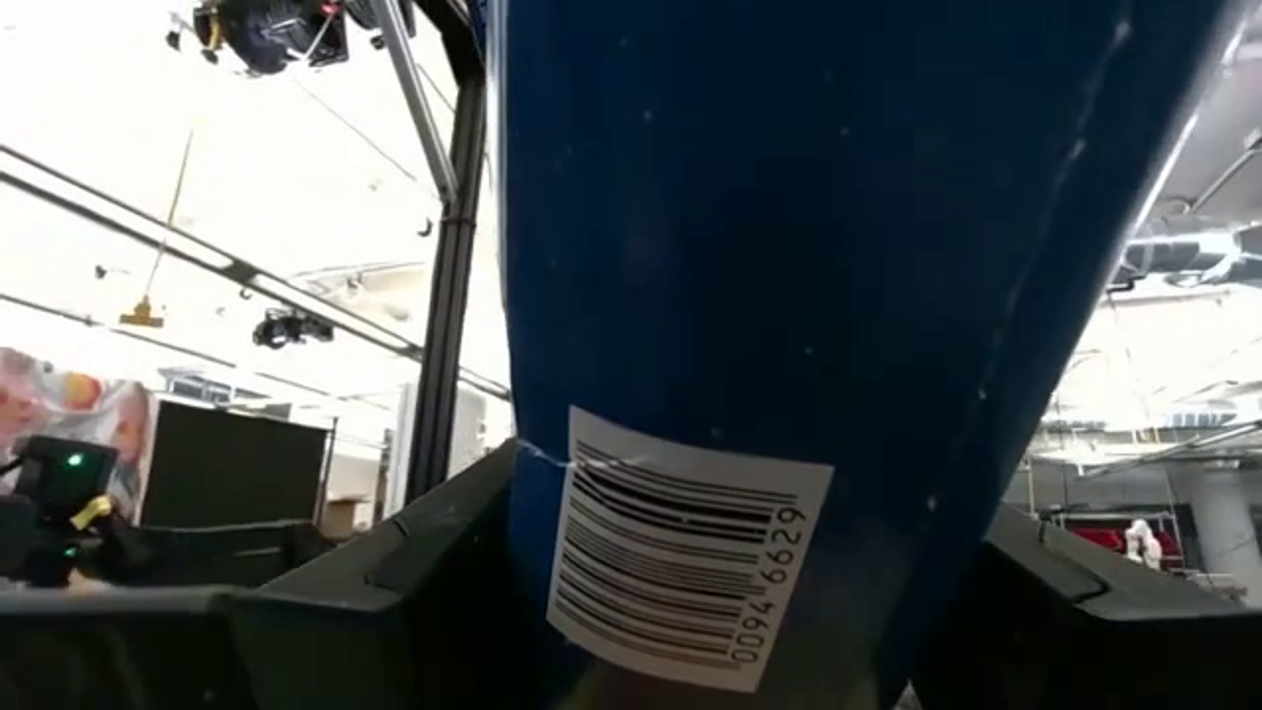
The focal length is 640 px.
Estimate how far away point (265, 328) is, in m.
3.248
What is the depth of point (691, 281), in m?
0.055
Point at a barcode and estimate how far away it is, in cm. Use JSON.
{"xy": [685, 525], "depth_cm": 6.4}
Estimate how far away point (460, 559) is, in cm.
7.1
